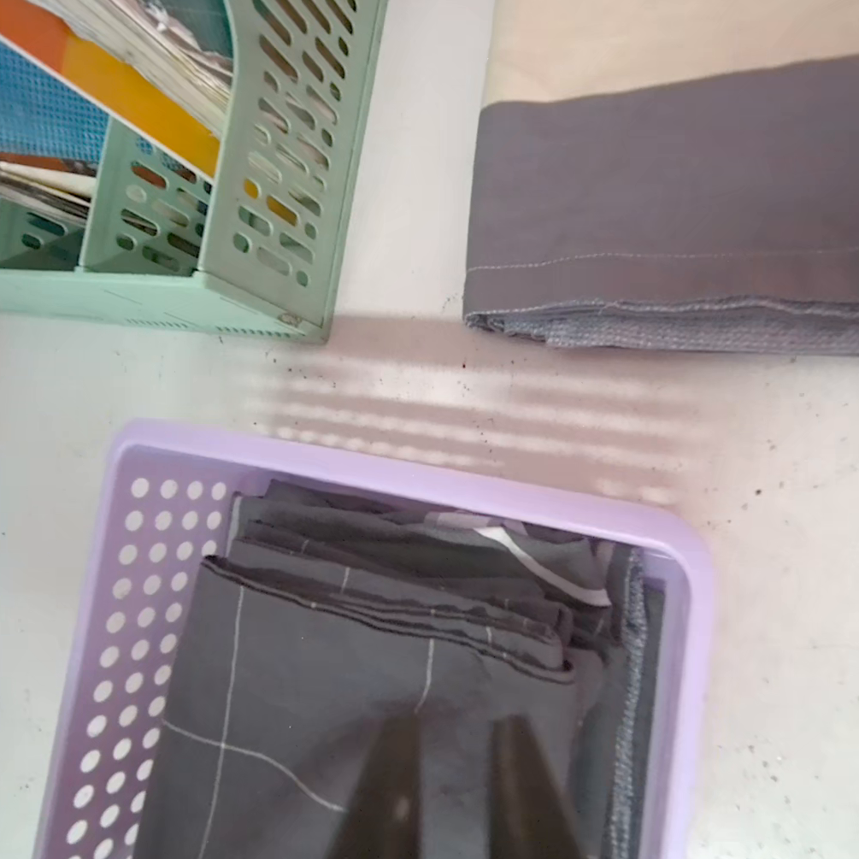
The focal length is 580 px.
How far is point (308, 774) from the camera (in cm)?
24.3
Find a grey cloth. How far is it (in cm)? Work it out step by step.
Pixel: (803, 208)
Endpoints: (751, 70), (767, 351)
Apparent span = sqrt((767 - 751)^2 + (351 - 70)^2) = 281 px
Real span: about 11.1 cm
Depth = focal length * real span / apparent span = 580 * 11.1 / 281 = 22.9 cm
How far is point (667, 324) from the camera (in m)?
0.23
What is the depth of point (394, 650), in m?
0.23
